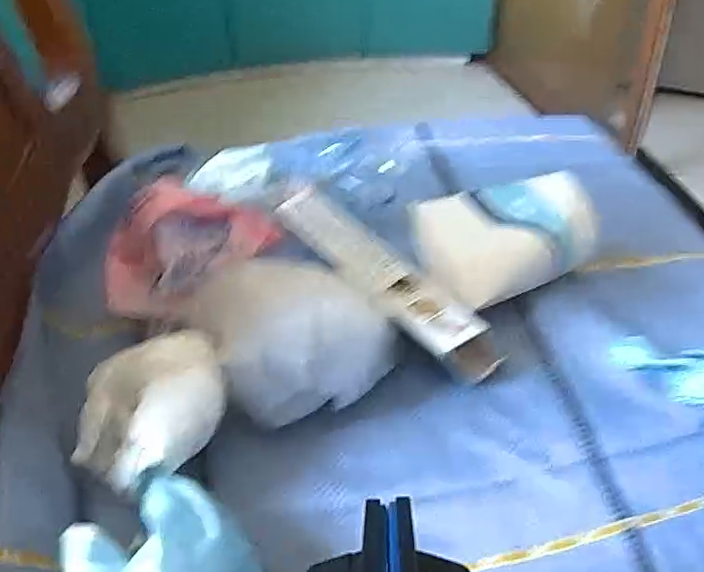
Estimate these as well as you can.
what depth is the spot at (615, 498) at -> ~19.8 cm
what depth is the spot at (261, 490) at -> ~21.3 cm
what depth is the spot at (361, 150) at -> ~41.1 cm
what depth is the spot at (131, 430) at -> ~18.5 cm
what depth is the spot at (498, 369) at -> ~25.4 cm
